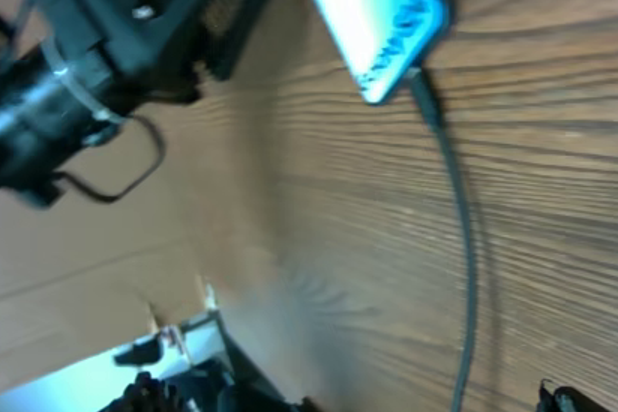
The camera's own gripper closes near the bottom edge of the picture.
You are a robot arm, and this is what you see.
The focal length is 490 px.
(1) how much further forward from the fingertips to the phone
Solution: 150 millimeters
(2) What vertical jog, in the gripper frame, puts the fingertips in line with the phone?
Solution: 75 millimeters up
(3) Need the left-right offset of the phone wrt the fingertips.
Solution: 4 millimeters to the right
